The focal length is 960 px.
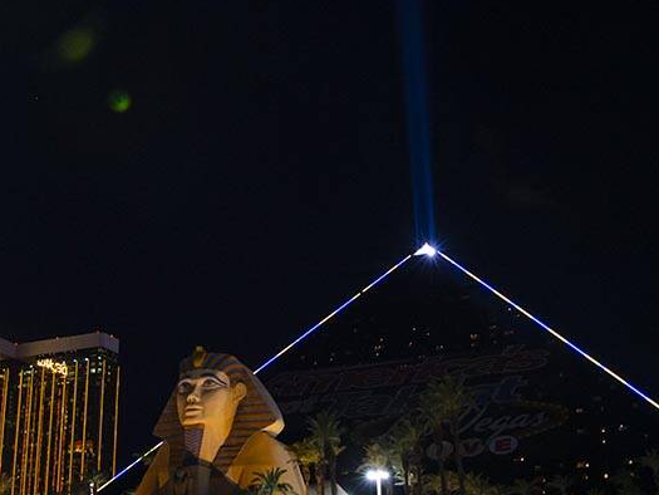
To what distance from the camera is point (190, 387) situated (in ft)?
169

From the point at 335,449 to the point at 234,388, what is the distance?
376 inches

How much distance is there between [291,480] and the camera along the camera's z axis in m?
52.0

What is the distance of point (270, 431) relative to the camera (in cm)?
5368

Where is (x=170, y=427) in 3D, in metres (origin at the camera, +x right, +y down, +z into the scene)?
(-9.02, 10.19, 53.25)

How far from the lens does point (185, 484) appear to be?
165ft

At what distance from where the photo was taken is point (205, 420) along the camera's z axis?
51170 millimetres

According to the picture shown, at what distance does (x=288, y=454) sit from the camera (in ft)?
176

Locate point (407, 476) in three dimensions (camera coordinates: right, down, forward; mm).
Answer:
(5236, 15643, 65100)

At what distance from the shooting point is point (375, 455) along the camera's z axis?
6376 centimetres

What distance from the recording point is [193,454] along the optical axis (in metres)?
51.0

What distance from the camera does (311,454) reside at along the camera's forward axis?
61.7m

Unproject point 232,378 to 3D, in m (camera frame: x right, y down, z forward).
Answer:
(-5.50, 7.45, 53.62)
